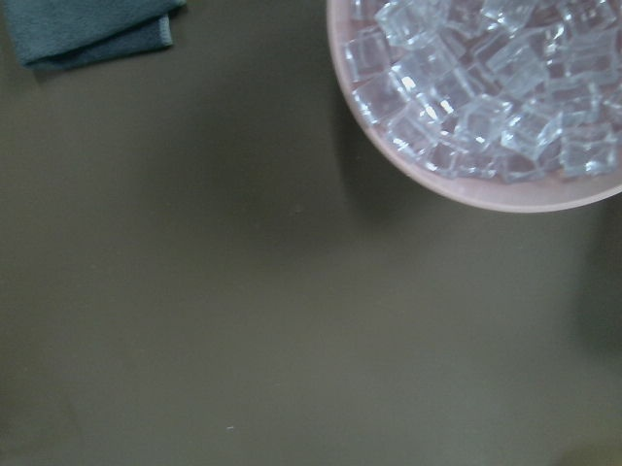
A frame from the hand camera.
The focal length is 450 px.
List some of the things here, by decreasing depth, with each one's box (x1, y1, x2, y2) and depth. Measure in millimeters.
1. blue cloth: [4, 0, 186, 69], 323 mm
2. pink bowl: [328, 0, 622, 213], 237 mm

